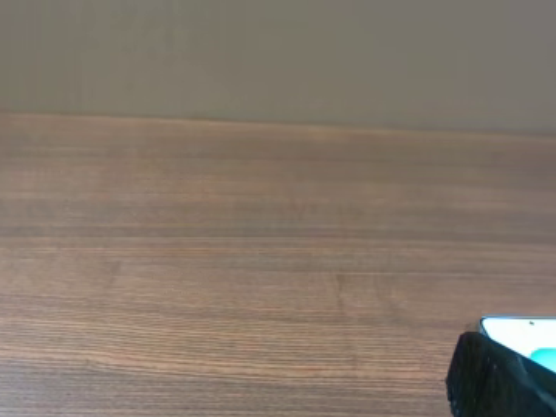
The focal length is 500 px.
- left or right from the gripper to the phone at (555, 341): right
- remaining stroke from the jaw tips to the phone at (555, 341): 0.169 m
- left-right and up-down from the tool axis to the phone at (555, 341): right by 0.220 m, down by 0.159 m
